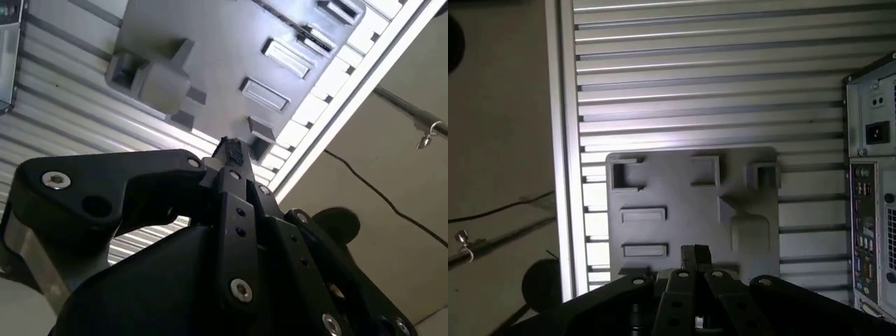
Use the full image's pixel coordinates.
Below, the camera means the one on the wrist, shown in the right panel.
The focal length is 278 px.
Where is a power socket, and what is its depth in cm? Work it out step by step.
Pixel: (876, 132)
Edges: (876, 122), (878, 144)
Size in the image = sqrt((878 - 876)^2 + (144 - 122)^2) = 22 px
Actual size ≈ 2.5 cm
Distance = focal length * actual size / size in the image = 278 * 2.5 / 22 = 31.6 cm
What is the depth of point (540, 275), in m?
1.169
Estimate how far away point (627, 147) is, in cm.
35.9
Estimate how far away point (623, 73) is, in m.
0.356
